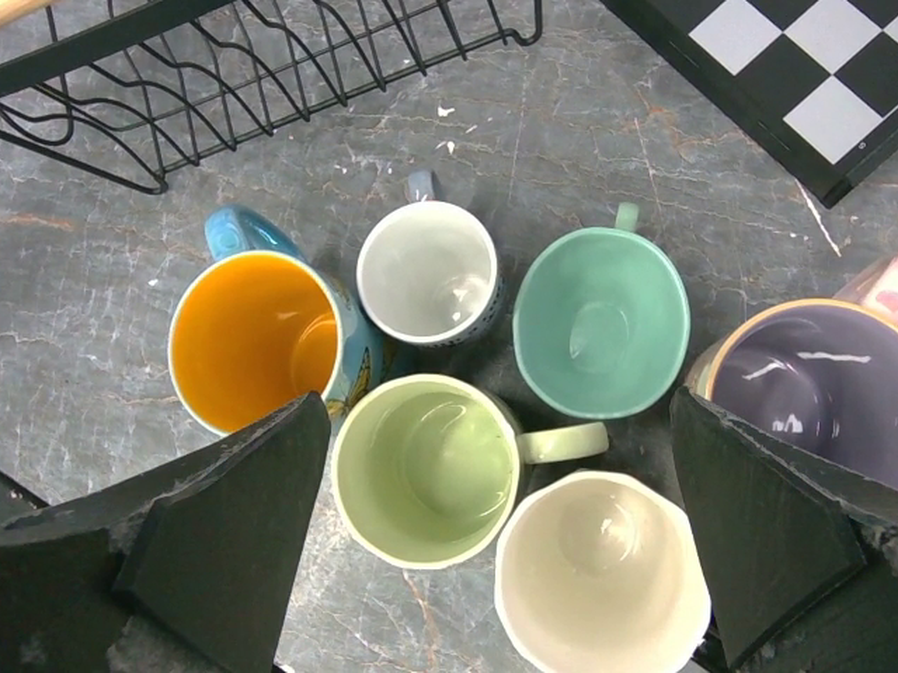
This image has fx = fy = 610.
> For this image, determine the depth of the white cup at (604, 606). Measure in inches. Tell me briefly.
About 10 inches from the camera.
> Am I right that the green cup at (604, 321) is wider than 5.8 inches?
No
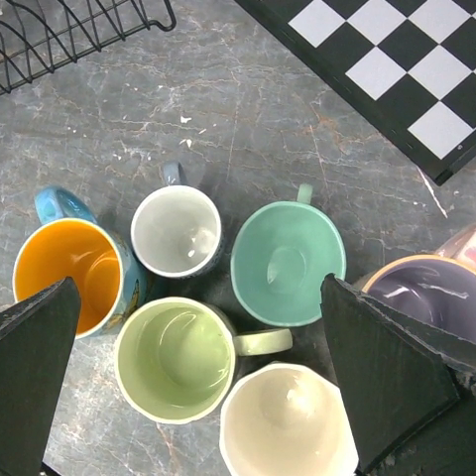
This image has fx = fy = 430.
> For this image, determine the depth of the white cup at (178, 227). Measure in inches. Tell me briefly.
About 14 inches from the camera.
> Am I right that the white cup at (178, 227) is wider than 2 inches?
Yes
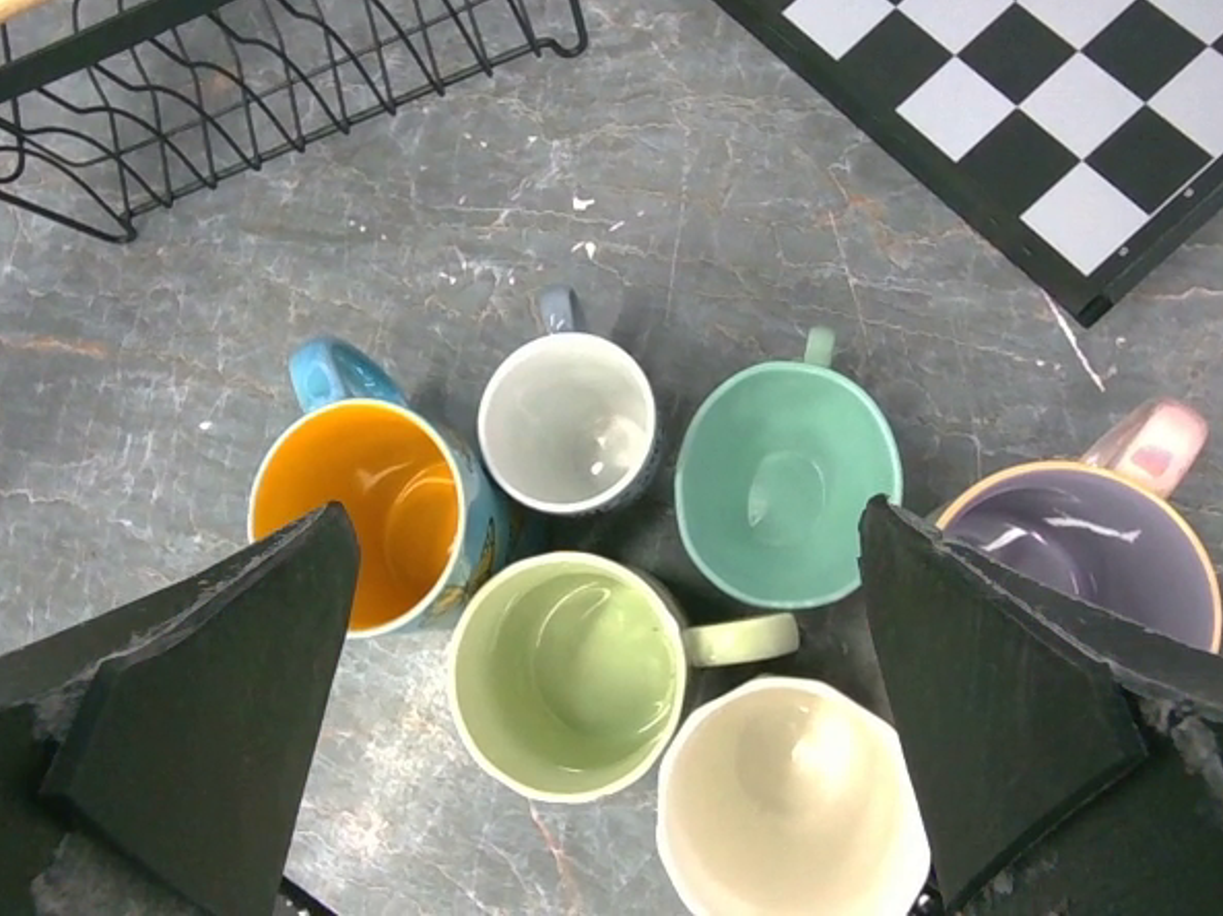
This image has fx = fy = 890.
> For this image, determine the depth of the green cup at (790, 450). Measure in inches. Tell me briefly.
About 16 inches from the camera.
